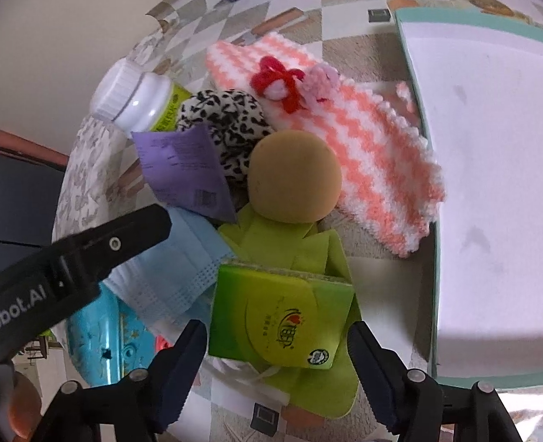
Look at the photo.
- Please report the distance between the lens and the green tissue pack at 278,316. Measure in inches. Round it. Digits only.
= 4
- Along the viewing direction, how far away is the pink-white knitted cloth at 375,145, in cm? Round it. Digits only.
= 13
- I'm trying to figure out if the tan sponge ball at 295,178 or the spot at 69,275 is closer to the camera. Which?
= spot at 69,275
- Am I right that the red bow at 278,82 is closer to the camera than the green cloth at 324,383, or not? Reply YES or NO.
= NO
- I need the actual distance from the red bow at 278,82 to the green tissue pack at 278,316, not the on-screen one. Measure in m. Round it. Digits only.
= 0.13
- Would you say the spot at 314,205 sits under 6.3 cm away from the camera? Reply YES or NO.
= NO
